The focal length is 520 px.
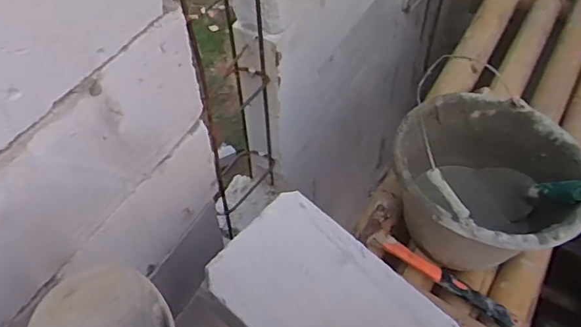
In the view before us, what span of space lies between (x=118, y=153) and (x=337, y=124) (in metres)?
0.88

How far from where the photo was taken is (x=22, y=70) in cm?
48.5

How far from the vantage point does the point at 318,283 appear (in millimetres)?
714

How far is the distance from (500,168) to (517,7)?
600 mm

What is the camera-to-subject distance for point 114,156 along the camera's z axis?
25.65 inches

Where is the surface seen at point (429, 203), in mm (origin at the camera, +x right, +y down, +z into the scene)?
(190, 55, 707)

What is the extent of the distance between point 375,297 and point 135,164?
0.37 meters

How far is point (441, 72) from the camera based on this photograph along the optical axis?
3.664 feet

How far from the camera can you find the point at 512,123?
31.54 inches

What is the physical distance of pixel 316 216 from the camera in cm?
75.9

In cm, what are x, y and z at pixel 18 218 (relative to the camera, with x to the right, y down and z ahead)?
(-28.9, 5.8, 55.4)

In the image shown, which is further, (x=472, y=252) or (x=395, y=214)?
(x=395, y=214)

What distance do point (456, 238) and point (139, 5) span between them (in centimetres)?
51.4

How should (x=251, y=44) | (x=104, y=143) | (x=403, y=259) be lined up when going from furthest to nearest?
(x=251, y=44) → (x=403, y=259) → (x=104, y=143)

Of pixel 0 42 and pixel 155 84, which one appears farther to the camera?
pixel 155 84

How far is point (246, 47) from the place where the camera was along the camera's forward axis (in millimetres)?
954

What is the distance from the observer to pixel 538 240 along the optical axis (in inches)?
26.64

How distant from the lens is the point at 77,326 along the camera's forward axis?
426 mm

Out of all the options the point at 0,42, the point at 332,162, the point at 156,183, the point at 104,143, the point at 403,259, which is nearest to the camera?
the point at 0,42

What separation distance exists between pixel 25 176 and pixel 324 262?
0.39 m

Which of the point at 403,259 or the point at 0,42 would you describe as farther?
the point at 403,259

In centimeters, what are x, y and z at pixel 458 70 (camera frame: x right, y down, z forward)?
(35.2, -19.4, 108.9)

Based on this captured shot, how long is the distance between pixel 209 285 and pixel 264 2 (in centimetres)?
47.3
